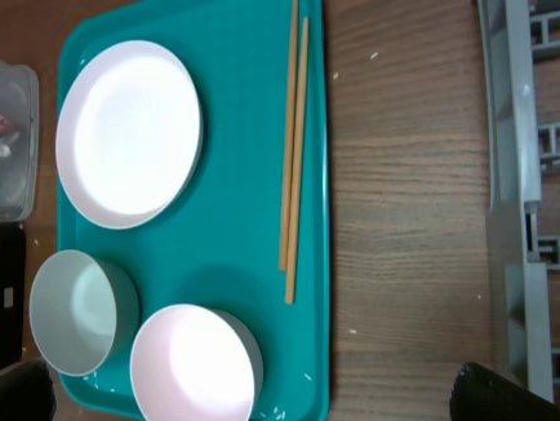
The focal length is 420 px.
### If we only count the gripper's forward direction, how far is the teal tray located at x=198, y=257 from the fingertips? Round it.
28 cm

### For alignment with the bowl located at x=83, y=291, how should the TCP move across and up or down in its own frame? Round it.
Left: 18 cm, then down: 18 cm

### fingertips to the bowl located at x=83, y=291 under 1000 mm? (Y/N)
Y

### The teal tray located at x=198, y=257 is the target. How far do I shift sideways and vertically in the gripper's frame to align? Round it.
Left: 5 cm, then down: 12 cm

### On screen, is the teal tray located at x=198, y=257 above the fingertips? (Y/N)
Y

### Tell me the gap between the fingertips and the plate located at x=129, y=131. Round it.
38 cm

